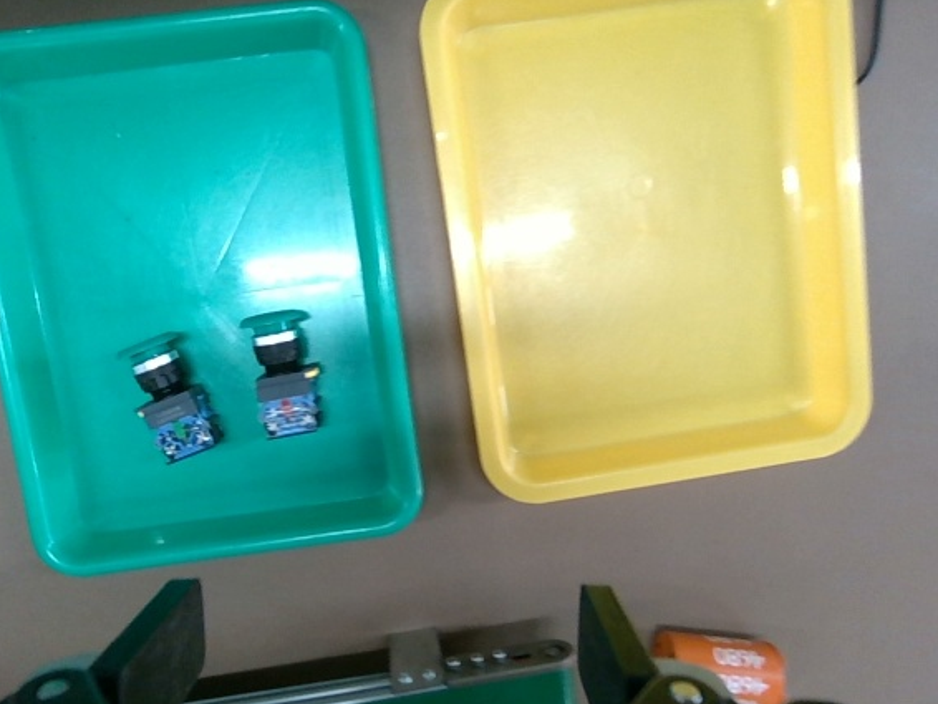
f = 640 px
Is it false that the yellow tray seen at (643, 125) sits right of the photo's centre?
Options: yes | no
no
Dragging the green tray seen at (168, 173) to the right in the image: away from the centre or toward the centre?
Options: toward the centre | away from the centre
toward the centre
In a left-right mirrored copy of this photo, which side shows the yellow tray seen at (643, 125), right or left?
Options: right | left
left
